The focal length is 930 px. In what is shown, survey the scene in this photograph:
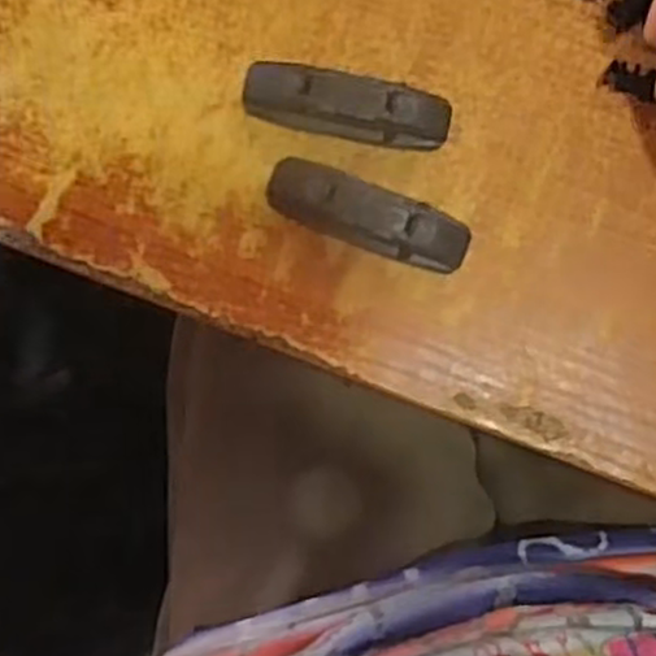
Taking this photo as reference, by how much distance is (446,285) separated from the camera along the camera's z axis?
34.1 centimetres

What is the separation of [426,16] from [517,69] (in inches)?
1.53

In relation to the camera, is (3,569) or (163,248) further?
(3,569)

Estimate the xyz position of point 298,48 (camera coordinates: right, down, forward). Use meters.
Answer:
(-0.011, -0.102, 0.347)

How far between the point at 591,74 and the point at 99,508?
0.69 m

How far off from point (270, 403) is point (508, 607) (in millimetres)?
139

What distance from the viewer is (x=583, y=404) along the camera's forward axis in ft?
1.10

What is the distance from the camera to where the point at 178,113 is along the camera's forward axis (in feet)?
1.14

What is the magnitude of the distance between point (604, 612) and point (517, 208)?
0.544 ft

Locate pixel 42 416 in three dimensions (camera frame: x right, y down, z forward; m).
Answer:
(-0.256, 0.080, 0.868)

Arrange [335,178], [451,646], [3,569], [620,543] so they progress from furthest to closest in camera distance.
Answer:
[3,569] → [620,543] → [451,646] → [335,178]

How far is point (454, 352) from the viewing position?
0.34 metres

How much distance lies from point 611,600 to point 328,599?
12.0cm

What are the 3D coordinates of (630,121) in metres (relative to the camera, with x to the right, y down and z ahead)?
(0.113, -0.077, 0.341)

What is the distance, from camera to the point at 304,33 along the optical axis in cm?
34.7

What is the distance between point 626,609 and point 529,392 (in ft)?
0.34

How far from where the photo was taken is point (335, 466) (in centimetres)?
43.1

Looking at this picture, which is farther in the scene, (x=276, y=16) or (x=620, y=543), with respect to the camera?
(x=620, y=543)

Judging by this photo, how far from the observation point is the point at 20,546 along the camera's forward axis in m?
0.86

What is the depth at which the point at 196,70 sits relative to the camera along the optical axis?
1.139 ft

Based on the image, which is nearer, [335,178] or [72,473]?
[335,178]

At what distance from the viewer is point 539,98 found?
343 mm

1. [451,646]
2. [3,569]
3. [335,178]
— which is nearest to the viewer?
[335,178]
